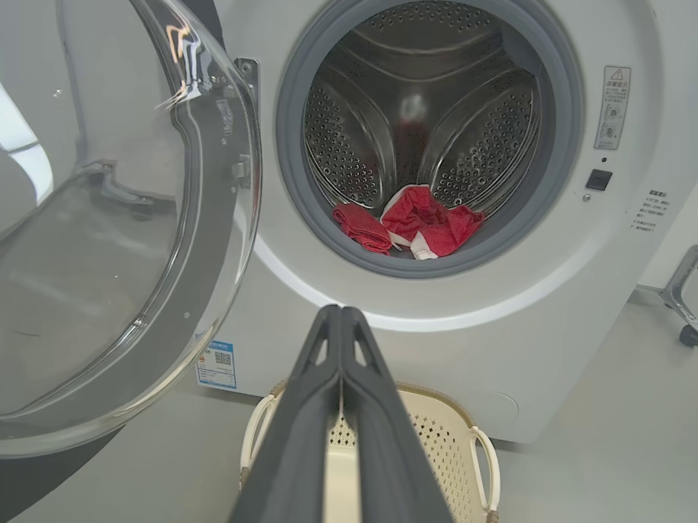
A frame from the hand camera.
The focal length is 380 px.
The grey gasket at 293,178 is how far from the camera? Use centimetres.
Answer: roughly 45.3 cm
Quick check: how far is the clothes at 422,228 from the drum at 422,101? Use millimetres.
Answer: roughly 269 mm
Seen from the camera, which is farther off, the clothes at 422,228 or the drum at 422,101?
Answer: the drum
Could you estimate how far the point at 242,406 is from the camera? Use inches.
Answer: roughly 25.2 in
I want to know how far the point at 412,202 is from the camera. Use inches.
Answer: roughly 21.3 in
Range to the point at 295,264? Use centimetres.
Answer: roughly 51.1 cm
